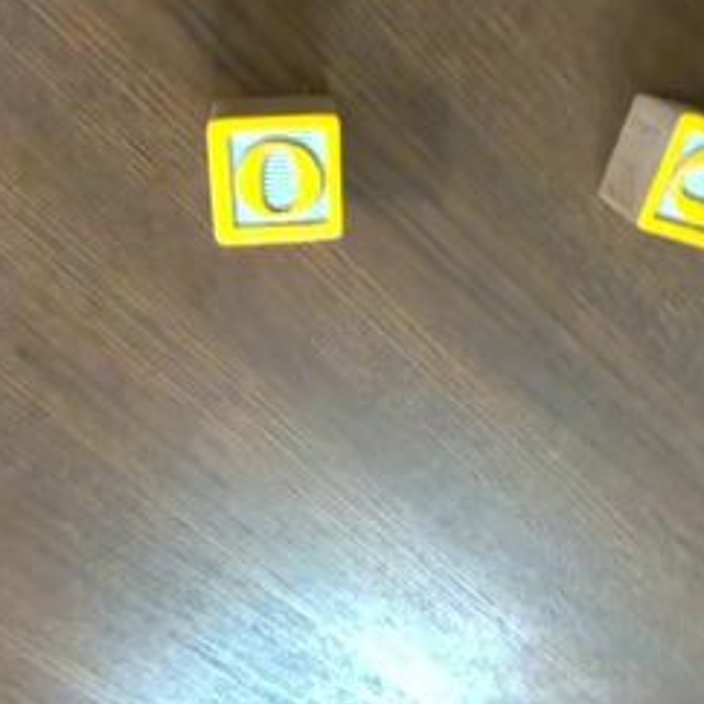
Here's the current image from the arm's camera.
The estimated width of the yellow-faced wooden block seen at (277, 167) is 1.2 inches.
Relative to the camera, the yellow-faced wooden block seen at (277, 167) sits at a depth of 8.6 inches.
